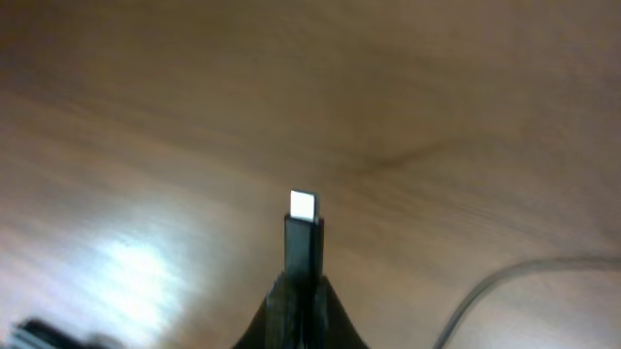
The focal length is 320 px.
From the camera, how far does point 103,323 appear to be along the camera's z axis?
430 millimetres

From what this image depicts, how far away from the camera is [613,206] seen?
0.929 ft

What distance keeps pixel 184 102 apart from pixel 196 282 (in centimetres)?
23.0

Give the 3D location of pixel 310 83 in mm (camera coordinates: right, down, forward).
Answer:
(4, -103, 362)

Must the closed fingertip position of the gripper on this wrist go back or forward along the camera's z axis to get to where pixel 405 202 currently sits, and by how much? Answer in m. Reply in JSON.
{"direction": "forward", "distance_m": 0.236}

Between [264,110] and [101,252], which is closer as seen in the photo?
[264,110]

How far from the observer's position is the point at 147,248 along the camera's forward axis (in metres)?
0.415

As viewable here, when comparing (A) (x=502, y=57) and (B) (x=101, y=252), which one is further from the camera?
(B) (x=101, y=252)

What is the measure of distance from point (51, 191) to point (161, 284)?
0.754 ft

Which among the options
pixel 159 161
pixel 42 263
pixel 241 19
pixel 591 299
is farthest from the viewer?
pixel 42 263

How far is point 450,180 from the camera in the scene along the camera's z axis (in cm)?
32.0

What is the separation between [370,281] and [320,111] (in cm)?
19.5

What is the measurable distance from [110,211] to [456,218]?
1.441 feet

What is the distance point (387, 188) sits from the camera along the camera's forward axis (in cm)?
33.6

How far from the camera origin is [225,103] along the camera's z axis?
390mm

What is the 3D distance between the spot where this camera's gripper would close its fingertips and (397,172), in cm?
26.0

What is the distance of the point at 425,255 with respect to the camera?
1.063 ft

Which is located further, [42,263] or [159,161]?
[42,263]

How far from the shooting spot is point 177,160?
40.6cm

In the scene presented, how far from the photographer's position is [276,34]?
0.375 metres

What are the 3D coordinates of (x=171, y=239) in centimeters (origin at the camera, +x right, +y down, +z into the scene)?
(-17.6, 8.6, 40.5)

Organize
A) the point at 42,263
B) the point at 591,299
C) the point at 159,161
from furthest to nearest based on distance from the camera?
the point at 42,263 > the point at 159,161 > the point at 591,299

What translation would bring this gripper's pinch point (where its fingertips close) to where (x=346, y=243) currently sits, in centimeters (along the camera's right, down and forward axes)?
(4.3, 4.2, 25.1)

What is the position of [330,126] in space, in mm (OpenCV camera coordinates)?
(25, -53, 354)

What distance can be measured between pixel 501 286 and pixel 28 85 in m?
0.689

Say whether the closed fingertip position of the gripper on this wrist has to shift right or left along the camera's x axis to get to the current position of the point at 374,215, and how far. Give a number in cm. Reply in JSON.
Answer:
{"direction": "right", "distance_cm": 7.1}

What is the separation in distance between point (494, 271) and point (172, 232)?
37.2 cm
